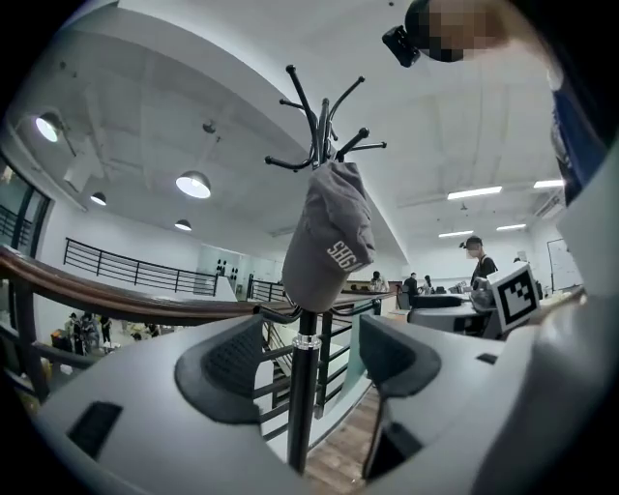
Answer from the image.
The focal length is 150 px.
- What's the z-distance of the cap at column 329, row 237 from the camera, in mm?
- About 187 millimeters from the camera.
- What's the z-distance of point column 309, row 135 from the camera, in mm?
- About 963 millimeters from the camera.
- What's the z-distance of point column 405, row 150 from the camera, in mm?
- About 2279 millimeters from the camera.
